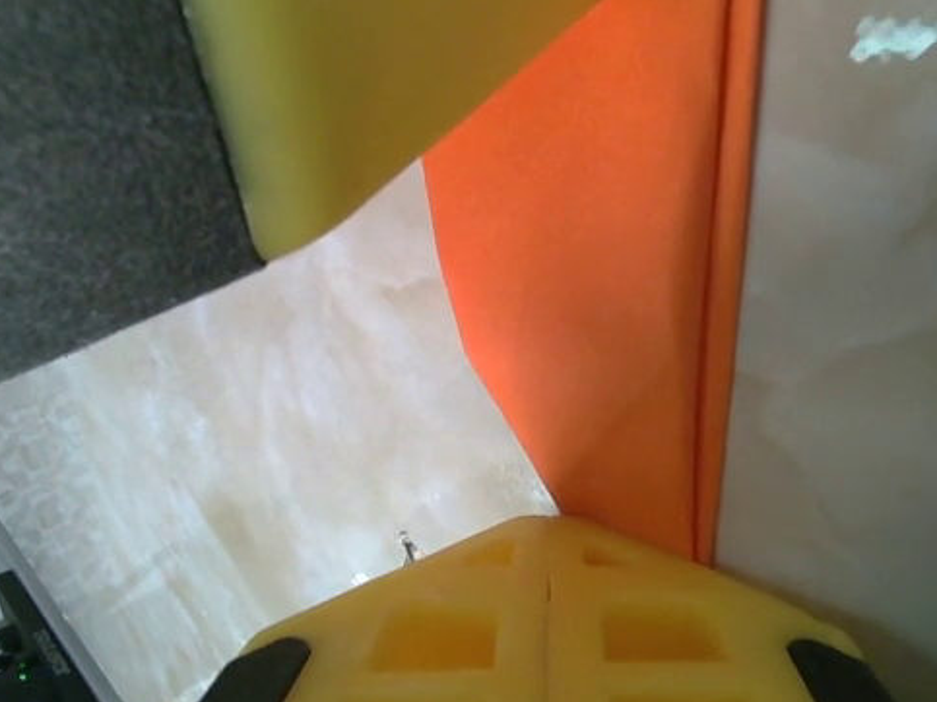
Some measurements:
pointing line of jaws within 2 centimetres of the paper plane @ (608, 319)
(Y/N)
N.
